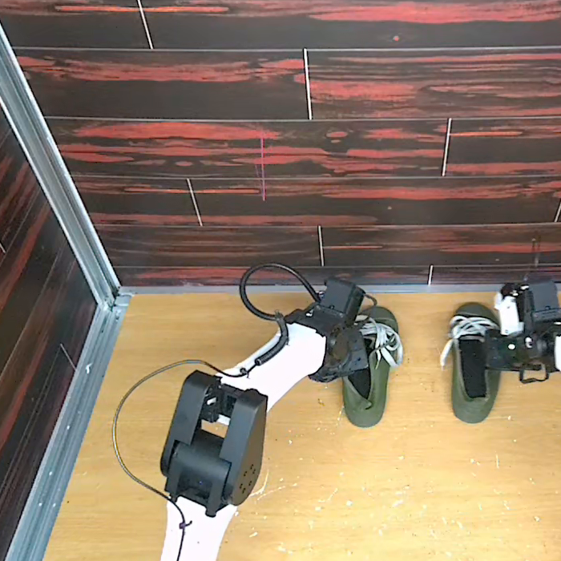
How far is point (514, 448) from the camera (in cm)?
99.9
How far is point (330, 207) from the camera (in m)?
1.08
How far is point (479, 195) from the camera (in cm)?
106.6
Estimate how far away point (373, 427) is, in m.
1.01
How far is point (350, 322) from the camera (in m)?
0.87
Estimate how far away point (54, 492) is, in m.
0.96
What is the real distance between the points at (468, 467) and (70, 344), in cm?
77.7
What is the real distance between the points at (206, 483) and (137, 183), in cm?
65.9
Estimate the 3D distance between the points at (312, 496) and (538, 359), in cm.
41.4
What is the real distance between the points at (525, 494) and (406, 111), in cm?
64.4
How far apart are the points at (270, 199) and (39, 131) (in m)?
0.39
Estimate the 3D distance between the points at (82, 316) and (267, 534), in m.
0.61
